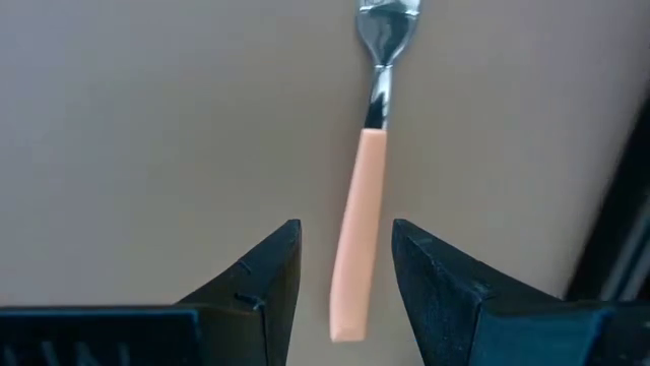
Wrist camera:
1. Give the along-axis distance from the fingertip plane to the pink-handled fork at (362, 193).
1.1 inches
